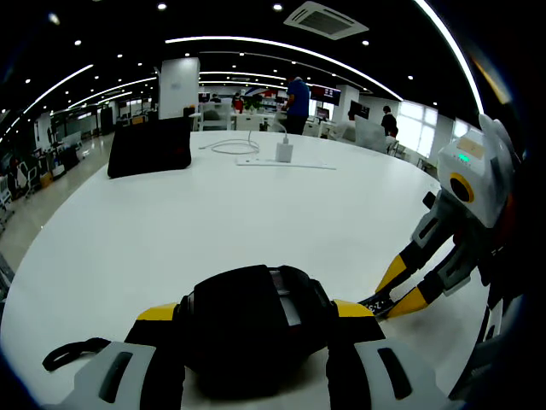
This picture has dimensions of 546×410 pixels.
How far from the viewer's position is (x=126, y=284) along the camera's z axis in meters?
0.136

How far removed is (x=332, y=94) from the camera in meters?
3.596

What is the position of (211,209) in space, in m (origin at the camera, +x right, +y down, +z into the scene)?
(-0.078, -0.011, 0.261)

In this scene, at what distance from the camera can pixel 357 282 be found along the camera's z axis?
0.173m

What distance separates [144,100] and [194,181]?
6.174m

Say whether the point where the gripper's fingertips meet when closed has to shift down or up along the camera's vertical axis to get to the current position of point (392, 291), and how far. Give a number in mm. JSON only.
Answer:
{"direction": "down", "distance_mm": 27}

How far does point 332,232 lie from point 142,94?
6.521m

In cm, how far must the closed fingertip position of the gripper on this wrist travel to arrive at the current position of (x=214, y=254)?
9.7

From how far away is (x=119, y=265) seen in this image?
151 millimetres

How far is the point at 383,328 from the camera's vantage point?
12.4cm

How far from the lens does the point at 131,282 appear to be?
140mm

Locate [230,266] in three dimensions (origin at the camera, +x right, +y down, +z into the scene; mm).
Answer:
(-34, 51, 179)

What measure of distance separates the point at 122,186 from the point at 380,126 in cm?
195.7

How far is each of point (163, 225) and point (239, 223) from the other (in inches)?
4.12

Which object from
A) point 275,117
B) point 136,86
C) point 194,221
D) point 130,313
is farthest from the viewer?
point 136,86

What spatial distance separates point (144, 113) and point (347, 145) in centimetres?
591.1

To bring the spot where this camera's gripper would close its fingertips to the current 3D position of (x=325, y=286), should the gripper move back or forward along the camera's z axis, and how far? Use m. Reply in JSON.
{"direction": "forward", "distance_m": 0.053}

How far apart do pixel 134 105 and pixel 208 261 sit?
255.93 inches

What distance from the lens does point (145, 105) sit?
13.023 feet

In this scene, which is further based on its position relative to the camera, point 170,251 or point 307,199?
point 307,199

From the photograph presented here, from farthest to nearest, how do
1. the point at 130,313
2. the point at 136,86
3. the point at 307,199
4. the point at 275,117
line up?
the point at 136,86, the point at 275,117, the point at 307,199, the point at 130,313

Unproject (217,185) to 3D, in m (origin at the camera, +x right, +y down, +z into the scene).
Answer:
(-0.086, -0.059, 0.329)

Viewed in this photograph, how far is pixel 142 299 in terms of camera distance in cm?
12.8

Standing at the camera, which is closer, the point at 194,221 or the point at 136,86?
the point at 194,221

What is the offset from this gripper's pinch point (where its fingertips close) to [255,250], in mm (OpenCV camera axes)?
(-13, -21, 87)

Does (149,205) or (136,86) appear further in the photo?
(136,86)

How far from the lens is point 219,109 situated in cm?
249.9
